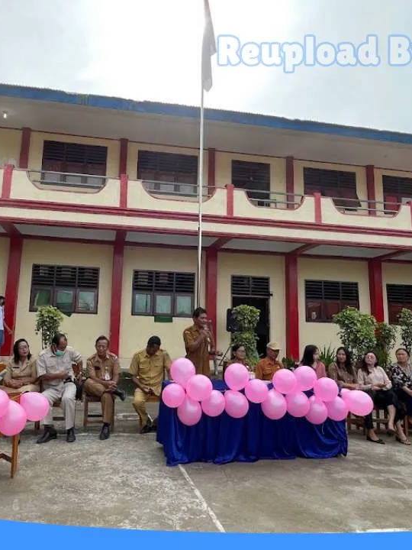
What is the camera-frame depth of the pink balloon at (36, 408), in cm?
393.4
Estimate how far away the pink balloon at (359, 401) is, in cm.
465.2
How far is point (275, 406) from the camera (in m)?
4.39
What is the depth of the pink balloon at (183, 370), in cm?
440.2
